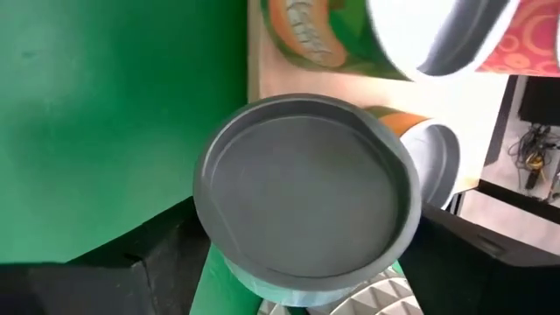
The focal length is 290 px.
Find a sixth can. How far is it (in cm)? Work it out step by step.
Location: (305, 208)
Edge pixels: (202, 223), (416, 173)
Span in the image = √((416 - 202)² + (223 - 173)²) = 220 px
Physical span ≈ 6.3 cm
Depth = focal length × physical span / span in the image = 290 × 6.3 / 220 = 8.3 cm
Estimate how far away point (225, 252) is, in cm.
7.4
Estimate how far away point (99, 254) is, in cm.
6.1
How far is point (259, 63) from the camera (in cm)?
12.1
